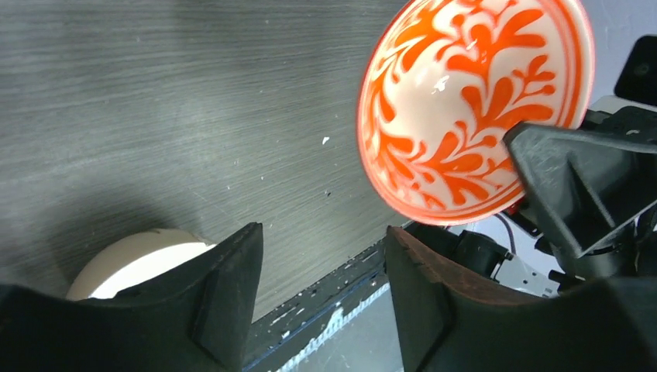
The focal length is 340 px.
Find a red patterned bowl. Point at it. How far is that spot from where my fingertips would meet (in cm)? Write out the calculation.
Where the fingertips would meet: pixel (322, 228), depth: about 14.9 cm
Red patterned bowl: pixel (479, 66), depth: about 18.1 cm
Ahead = object depth - fingertip depth = 18.1 - 14.9 = 3.2 cm
Right of the fingertips: about 8.5 cm
Down from the fingertips: about -8.4 cm
Straight-line distance = sqrt(ahead^2 + right^2 + down^2) = sqrt(3.2^2 + 8.5^2 + (-8.4)^2) = 12.4 cm
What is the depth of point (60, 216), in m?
0.204
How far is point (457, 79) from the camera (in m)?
0.186
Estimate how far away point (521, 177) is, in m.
0.160
